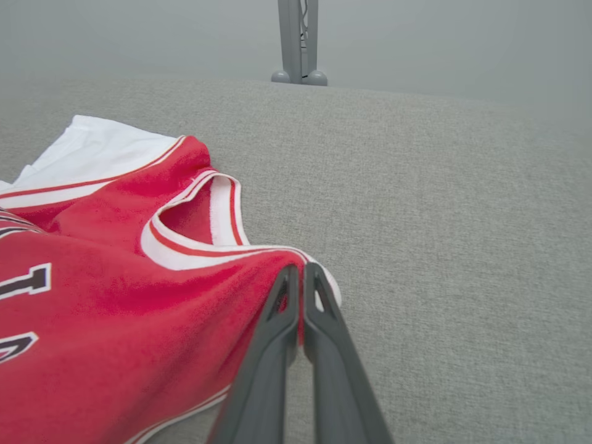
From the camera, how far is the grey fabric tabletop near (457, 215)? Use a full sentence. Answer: The camera's distance to the grey fabric tabletop near (457, 215) comes out to 22.0 centimeters.
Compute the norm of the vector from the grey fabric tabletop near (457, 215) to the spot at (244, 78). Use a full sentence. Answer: distance from the grey fabric tabletop near (457, 215) to the spot at (244, 78) is roughly 54.4 centimeters
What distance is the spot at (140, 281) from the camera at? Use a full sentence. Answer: Along the camera's viewing axis, the spot at (140, 281) is 13.5 centimeters out.
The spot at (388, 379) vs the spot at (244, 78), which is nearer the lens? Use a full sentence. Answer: Measured from the camera, the closer of the spot at (388, 379) and the spot at (244, 78) is the spot at (388, 379).
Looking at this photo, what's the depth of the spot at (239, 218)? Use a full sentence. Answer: The spot at (239, 218) has a depth from the camera of 21.4 centimeters.
